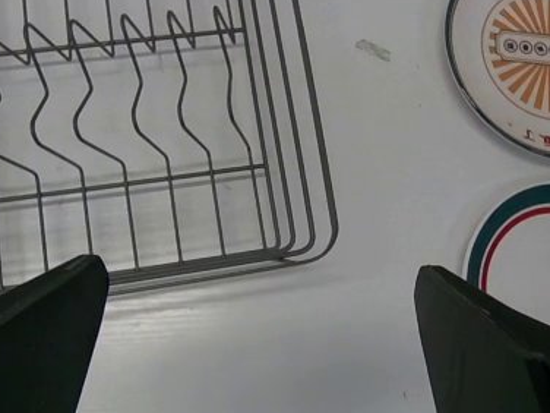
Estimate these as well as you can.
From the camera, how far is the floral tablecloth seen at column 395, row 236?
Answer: I can't find the floral tablecloth in this picture.
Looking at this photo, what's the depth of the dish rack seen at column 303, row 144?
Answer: Somewhere near 45.2 centimeters.
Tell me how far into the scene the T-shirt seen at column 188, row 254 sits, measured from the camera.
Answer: I'd need a view that shows the T-shirt, and this one doesn't.
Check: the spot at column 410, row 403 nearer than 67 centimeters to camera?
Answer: yes
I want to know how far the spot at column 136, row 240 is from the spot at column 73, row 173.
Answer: They're about 6.9 centimeters apart.
